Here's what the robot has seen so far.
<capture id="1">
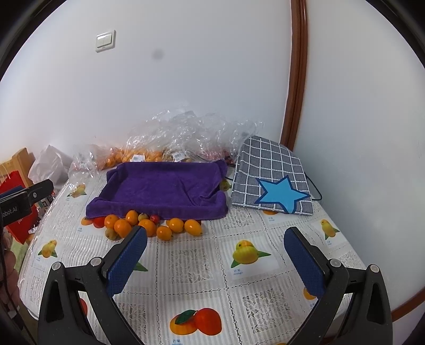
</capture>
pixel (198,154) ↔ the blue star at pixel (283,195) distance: 12.4 in
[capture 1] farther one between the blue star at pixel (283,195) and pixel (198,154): Pixel (198,154)
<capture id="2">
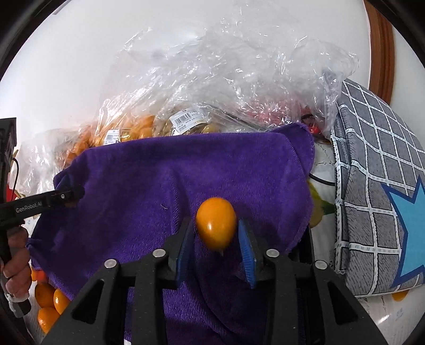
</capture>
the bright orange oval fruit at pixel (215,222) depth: 4.4 in
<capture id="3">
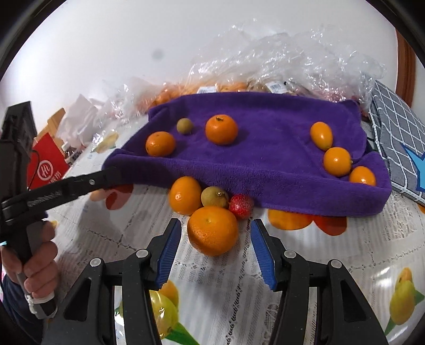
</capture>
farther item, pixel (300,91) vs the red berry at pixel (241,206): Pixel (300,91)
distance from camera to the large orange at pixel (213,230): 4.4 in
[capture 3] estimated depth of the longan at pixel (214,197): 5.4 in
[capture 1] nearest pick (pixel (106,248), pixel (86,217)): Pixel (106,248)
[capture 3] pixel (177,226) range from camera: 4.2 in
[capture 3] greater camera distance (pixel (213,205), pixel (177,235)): Pixel (213,205)
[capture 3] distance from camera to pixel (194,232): 4.5 in
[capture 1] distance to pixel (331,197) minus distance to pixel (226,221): 4.6 in
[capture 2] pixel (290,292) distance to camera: 1.9 in
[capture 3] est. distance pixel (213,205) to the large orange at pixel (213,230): 1.1 in
